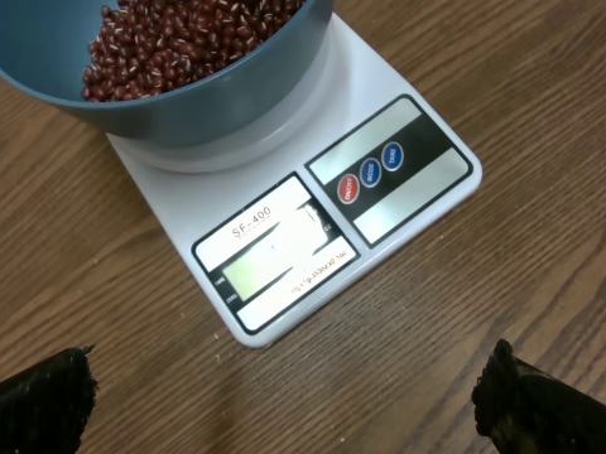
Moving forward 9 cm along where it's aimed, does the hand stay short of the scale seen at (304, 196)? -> Yes
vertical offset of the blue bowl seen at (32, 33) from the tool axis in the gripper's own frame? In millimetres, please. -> Up 71 mm
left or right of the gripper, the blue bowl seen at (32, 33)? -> Left
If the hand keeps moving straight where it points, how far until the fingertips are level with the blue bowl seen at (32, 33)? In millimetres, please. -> Roughly 149 mm
